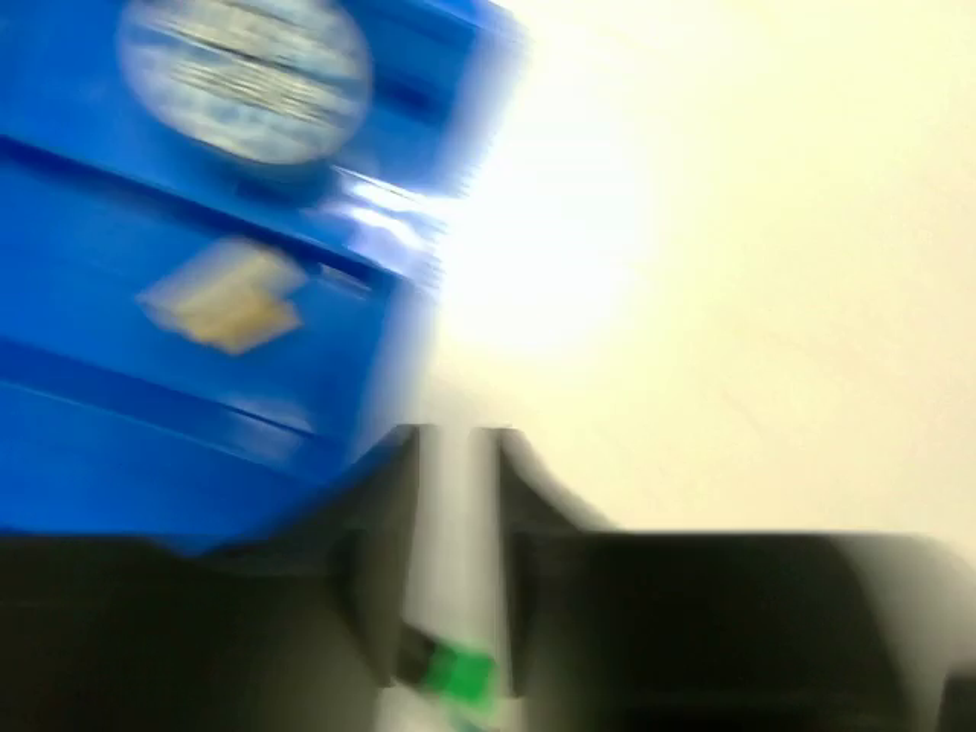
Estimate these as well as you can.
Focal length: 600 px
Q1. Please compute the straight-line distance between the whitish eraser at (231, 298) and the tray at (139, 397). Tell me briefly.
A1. My estimate is 6.5 centimetres.

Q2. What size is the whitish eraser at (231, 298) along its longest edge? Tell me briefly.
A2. I'd say 6.5 centimetres.

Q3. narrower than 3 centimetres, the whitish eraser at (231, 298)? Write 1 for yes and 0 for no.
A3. 0

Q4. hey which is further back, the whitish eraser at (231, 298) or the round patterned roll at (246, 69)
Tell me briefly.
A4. The whitish eraser lies farther out.

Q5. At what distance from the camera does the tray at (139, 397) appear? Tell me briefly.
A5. The camera is 26.7 centimetres from the tray at (139, 397).

